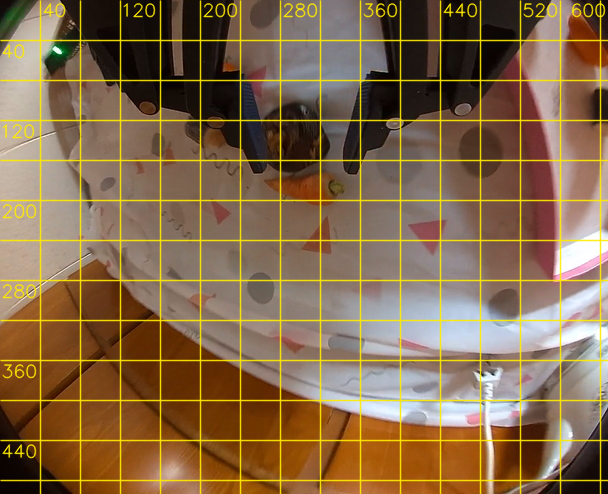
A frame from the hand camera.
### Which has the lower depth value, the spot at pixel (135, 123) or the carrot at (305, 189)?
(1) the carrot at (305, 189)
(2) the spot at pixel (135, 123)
(1) the carrot at (305, 189)

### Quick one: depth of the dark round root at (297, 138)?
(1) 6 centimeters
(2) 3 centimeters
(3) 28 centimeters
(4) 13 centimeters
(4) 13 centimeters

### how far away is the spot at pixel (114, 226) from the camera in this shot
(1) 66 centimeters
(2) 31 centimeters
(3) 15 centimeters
(2) 31 centimeters

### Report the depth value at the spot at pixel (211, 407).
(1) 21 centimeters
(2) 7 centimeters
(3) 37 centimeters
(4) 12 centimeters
(1) 21 centimeters

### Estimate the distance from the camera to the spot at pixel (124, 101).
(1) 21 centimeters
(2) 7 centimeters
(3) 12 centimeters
(1) 21 centimeters

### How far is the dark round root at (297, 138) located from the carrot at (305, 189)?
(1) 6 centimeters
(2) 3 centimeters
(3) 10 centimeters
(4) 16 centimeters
(2) 3 centimeters

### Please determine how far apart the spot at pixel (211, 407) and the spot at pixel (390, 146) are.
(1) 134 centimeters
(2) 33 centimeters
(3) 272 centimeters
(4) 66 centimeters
(2) 33 centimeters

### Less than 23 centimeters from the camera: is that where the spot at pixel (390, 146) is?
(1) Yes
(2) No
(1) Yes

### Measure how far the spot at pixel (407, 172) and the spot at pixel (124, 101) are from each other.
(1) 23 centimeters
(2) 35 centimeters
(2) 35 centimeters

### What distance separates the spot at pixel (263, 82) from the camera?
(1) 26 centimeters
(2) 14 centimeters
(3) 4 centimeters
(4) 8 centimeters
(2) 14 centimeters

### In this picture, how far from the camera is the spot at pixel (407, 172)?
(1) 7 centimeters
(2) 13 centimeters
(2) 13 centimeters

